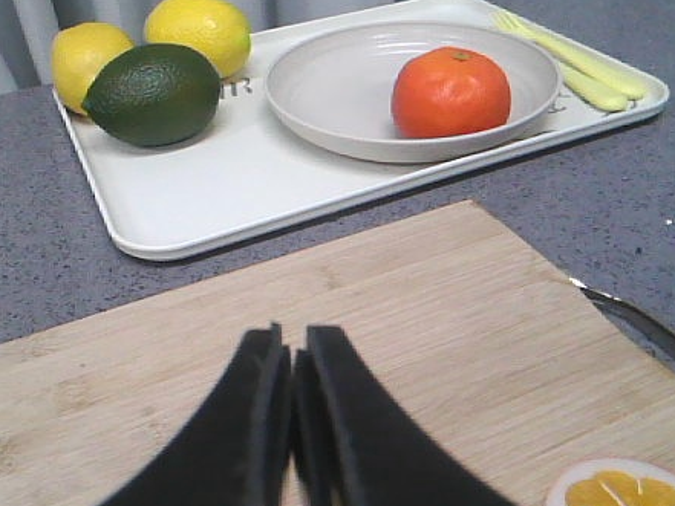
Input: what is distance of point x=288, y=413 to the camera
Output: Maybe 0.112 metres.
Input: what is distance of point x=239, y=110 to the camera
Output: Maybe 0.531 metres.
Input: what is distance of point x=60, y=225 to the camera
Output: Maybe 0.425 metres.
